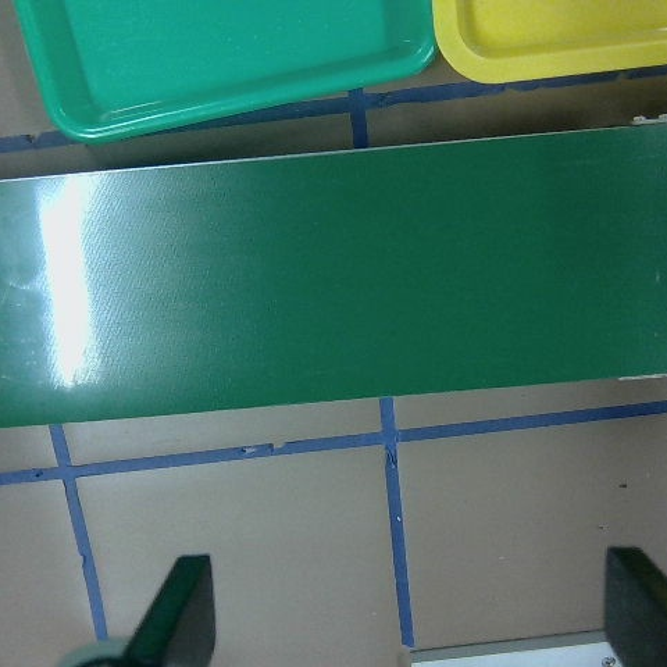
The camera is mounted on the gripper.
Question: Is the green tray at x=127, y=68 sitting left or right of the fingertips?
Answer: Left

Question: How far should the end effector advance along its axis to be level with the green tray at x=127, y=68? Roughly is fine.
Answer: Approx. 28 cm

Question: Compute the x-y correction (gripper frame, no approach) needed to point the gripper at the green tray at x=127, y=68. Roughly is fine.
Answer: 16 cm to the left; 20 cm up

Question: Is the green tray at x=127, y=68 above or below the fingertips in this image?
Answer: Above

